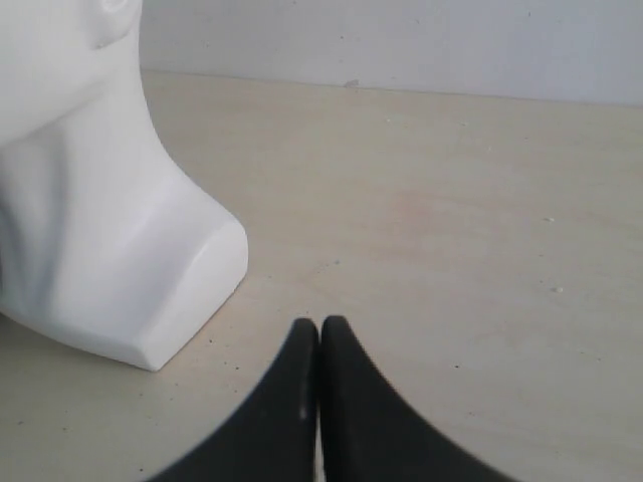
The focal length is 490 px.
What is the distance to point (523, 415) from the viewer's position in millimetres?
287

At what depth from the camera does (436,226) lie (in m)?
0.43

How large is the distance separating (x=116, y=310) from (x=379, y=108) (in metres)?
0.43

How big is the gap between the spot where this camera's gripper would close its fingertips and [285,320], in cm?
24.1

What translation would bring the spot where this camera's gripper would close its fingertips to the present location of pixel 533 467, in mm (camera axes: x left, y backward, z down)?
(-113, -144, 99)

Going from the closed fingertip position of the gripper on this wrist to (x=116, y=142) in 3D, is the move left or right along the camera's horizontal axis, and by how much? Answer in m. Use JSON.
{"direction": "left", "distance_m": 0.115}

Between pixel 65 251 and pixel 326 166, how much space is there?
0.952ft

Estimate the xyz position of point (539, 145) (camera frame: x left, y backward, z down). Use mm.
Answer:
(-233, -533, -79)

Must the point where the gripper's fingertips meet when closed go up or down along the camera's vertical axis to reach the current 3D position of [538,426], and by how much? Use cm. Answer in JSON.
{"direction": "down", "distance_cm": 8.5}

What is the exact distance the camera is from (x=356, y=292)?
0.37 meters

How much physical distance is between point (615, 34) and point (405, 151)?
0.26 metres

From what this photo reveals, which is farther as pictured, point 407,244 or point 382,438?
point 407,244

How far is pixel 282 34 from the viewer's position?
0.69 m

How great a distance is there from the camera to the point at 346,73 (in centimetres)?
68.5

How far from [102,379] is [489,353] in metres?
0.25

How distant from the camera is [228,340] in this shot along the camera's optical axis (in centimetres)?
34.4

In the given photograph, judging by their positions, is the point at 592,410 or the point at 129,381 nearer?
the point at 592,410

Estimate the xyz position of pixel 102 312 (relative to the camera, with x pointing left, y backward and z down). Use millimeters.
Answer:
(133, -304, 57)

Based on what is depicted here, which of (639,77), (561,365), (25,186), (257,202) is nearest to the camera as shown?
(25,186)

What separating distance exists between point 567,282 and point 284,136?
1.135 feet

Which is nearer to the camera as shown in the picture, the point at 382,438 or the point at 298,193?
the point at 382,438

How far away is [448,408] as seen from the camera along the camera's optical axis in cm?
29.4

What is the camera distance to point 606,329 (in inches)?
13.08

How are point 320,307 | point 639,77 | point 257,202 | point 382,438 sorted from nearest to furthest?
1. point 382,438
2. point 320,307
3. point 257,202
4. point 639,77

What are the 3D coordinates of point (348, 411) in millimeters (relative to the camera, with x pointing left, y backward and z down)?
(-4, -77, 30)

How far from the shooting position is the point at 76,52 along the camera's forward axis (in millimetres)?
224

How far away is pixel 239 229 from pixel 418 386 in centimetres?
16.3
